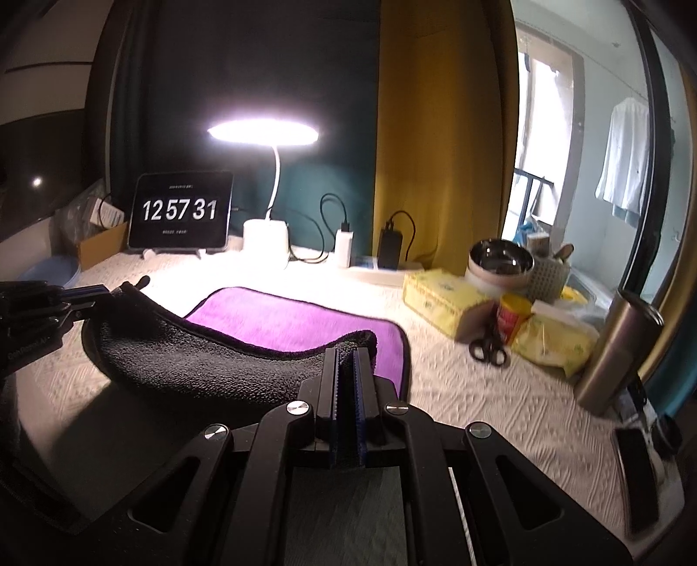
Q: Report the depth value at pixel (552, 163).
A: 155.6 centimeters.
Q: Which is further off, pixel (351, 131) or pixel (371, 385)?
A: Pixel (351, 131).
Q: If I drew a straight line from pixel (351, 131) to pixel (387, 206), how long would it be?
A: 16.4 centimeters.
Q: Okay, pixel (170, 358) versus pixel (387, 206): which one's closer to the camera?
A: Pixel (170, 358).
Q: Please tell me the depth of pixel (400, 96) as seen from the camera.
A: 39.3 centimeters.
